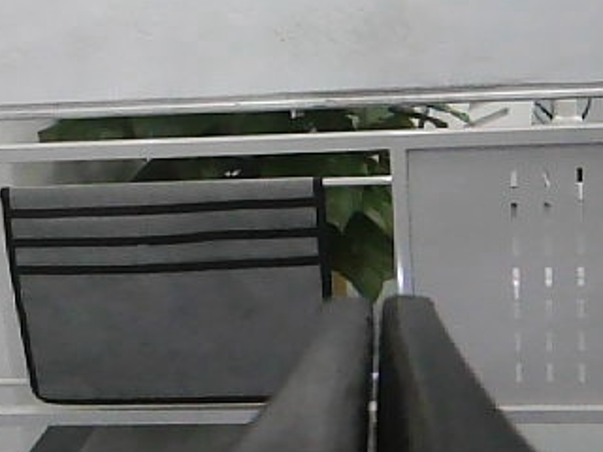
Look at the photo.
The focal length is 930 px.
[request] what depth is pixel (515, 236) at
[reply] That's 113.1 cm.
[request] How far away from the viewer does pixel (338, 394) sit?
[reply] It's about 9.2 cm away.
[request] Tell me how far into the scene pixel (130, 258) sits, measured from the camera.
[reply] About 120.1 cm.
[request] I'm wondering how far pixel (130, 258) is from pixel (505, 95).
[reply] Approximately 50.8 cm.
[request] What distance separates pixel (553, 343) from the camera?
[reply] That's 117.4 cm.
[request] So how far away from us is pixel (70, 419) in this picture?
[reply] I'd say 130.6 cm.
